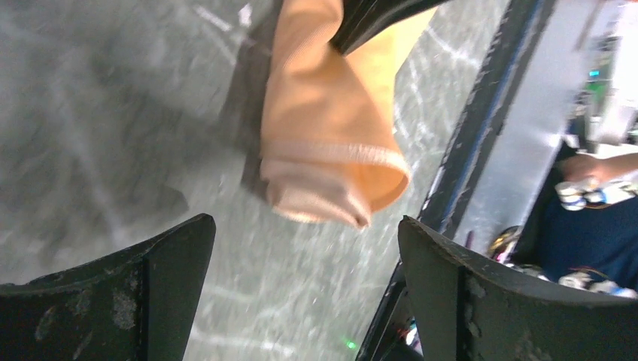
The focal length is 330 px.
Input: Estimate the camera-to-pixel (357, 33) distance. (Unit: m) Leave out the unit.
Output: 0.159
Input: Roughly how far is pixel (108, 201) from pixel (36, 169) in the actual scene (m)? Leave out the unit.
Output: 0.027
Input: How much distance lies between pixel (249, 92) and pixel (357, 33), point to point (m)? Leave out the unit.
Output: 0.061
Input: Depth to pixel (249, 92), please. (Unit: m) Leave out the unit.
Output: 0.161
